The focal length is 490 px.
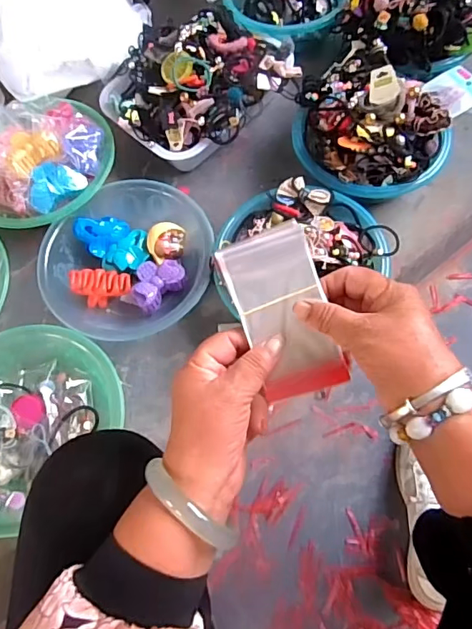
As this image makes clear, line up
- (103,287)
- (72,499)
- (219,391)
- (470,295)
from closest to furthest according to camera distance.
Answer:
(219,391) < (72,499) < (103,287) < (470,295)

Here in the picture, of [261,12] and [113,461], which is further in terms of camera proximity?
[261,12]

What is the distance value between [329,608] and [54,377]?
0.50 meters

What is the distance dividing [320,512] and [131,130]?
2.143ft

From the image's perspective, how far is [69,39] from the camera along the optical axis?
0.76 m

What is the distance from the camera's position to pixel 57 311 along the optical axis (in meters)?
0.67

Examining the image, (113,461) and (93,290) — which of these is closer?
(113,461)

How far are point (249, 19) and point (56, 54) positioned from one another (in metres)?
0.33

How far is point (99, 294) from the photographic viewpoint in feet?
2.24

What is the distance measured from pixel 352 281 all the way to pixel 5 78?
76.1 cm

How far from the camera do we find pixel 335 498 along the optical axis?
78.3 centimetres

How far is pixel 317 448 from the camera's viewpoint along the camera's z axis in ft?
2.65

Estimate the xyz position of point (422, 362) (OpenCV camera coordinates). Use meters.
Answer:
(0.110, 0.027, 0.294)

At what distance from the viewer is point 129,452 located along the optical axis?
17.57 inches

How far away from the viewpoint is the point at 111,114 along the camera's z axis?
2.500ft

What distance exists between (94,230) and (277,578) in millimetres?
576

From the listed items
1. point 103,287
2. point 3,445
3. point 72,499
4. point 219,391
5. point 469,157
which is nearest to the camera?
point 219,391

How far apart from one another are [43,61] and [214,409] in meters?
0.70

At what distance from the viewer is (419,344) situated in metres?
0.30

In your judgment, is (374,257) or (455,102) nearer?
(374,257)

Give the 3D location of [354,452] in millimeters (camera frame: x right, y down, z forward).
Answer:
(189, 218, 803)

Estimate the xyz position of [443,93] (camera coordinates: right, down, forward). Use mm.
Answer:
(308, -329, 707)

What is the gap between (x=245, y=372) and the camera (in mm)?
335
